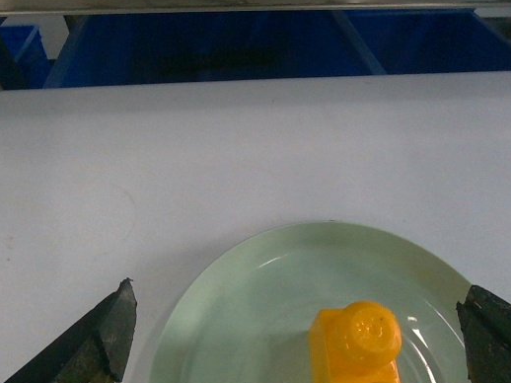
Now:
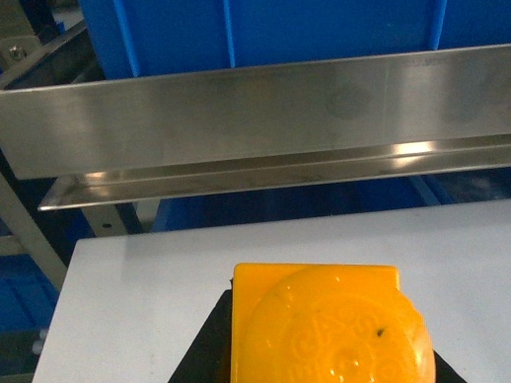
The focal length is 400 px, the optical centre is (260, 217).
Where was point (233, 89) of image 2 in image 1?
out of view
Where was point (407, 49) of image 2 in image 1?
out of view
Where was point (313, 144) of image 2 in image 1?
out of view
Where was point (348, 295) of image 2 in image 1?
moved
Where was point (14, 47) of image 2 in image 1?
out of view
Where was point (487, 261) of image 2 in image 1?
[444, 136]
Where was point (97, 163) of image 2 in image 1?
out of view
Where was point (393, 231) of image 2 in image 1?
[337, 100]
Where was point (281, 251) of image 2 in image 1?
[197, 116]
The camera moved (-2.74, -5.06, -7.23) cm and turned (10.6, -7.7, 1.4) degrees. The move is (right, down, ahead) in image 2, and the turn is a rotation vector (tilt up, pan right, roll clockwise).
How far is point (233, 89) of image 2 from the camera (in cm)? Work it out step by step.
Match in image 1: out of view, so can't triangulate
Depth: about 26.9 cm
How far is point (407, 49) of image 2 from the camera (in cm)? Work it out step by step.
Match in image 1: out of view, so can't triangulate
Depth: about 26.7 cm
